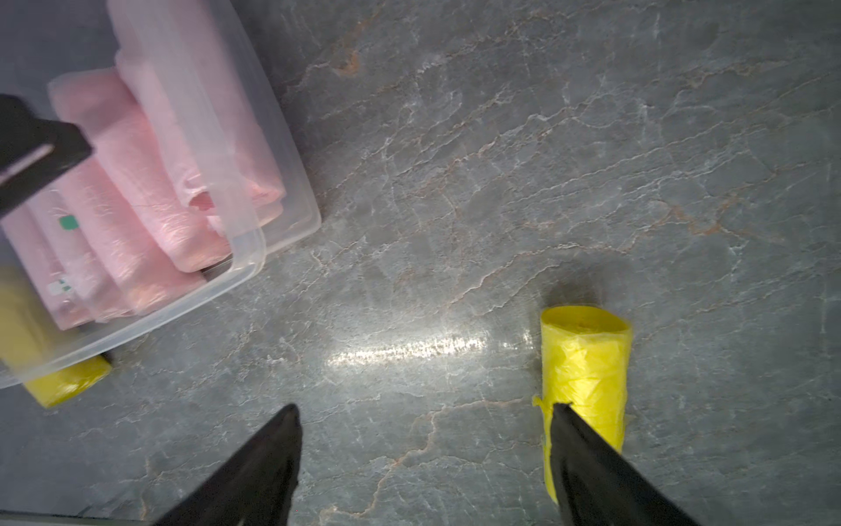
The yellow roll at (588, 336) sideways from the fingers: how far?
1. 9.3 cm left 2. 9.3 cm right
2. 9.3 cm right
The pink cylindrical plastic trash-bag roll at (92, 97) sideways from the fingers: how far?
1. 22.5 cm right 2. 22.5 cm left
2. 22.5 cm left
Up or down from the gripper's aim in the wrist cam: how far to the pink cylindrical plastic trash-bag roll at (92, 97)?
1. 8.9 cm up 2. 8.9 cm down
1. 8.9 cm up
